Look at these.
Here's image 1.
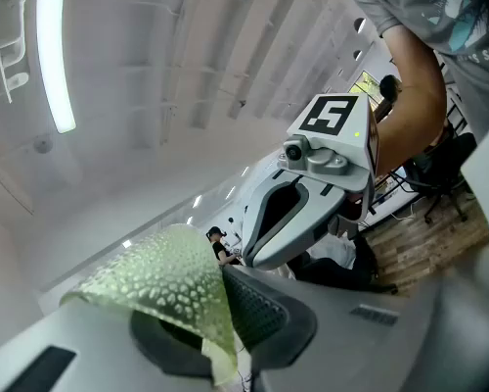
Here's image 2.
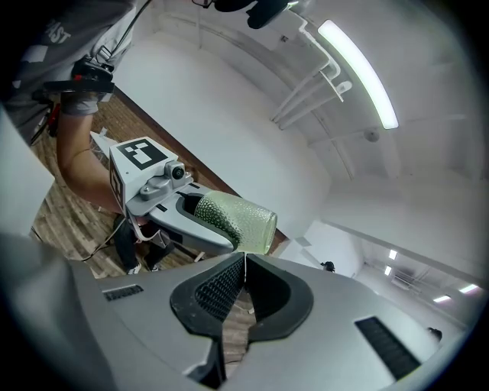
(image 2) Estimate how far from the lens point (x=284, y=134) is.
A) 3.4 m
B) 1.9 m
B
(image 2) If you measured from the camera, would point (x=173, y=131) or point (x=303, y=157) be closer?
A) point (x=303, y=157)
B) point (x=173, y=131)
B
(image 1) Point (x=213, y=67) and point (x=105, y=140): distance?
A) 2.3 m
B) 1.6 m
A
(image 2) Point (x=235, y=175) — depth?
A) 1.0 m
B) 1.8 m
B
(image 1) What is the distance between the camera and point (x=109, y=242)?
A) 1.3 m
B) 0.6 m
A
